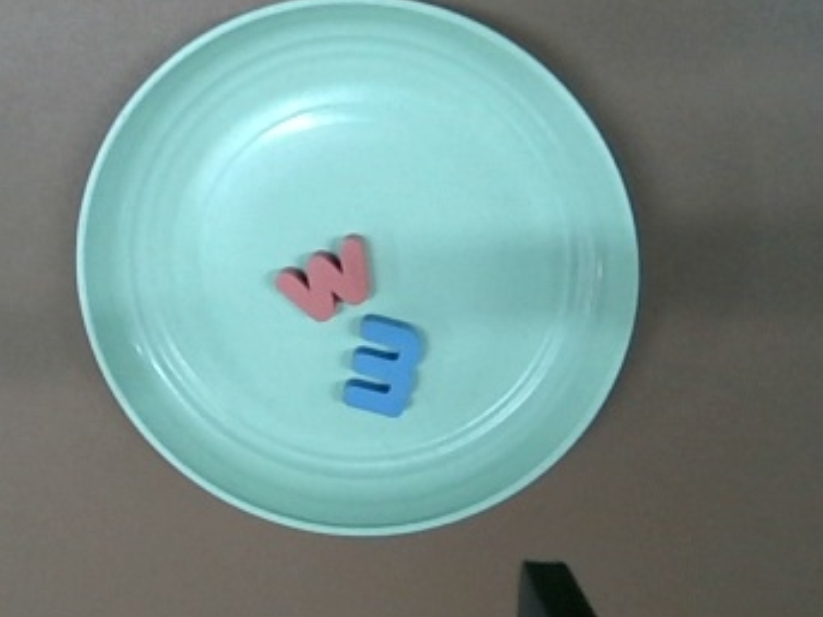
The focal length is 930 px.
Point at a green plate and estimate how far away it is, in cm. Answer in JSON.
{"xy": [389, 123], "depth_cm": 33.6}
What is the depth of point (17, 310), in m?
0.38
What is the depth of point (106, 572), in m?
0.41
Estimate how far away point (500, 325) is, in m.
0.35
